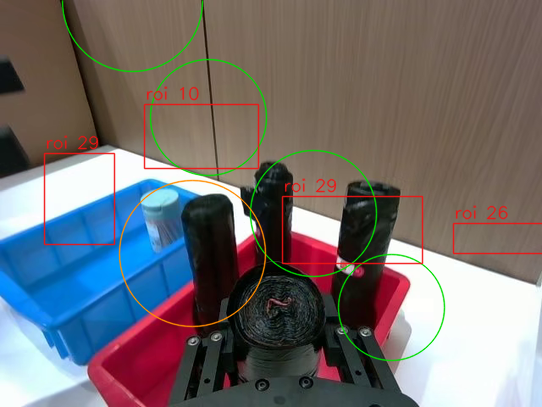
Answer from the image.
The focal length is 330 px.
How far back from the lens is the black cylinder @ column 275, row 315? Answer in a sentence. From the lens, the black cylinder @ column 275, row 315 is about 14.1 cm away.
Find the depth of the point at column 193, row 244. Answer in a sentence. The camera is separated from the point at column 193, row 244 by 26.2 cm.
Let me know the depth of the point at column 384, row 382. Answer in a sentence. The distance between the lens and the point at column 384, row 382 is 11.7 cm.
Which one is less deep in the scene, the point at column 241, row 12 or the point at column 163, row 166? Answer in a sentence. When the point at column 241, row 12 and the point at column 163, row 166 are compared by distance to the camera, the closer is the point at column 241, row 12.
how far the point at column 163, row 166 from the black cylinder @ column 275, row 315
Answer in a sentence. Measured in 3D, the distance from the point at column 163, row 166 to the black cylinder @ column 275, row 315 is 65.5 cm.
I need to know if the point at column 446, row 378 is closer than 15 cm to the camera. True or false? false
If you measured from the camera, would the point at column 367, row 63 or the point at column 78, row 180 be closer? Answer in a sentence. For the point at column 367, row 63 versus the point at column 78, row 180, closer to the camera is the point at column 367, row 63.
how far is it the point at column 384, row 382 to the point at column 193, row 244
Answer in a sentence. The vector from the point at column 384, row 382 to the point at column 193, row 244 has a length of 17.9 cm.
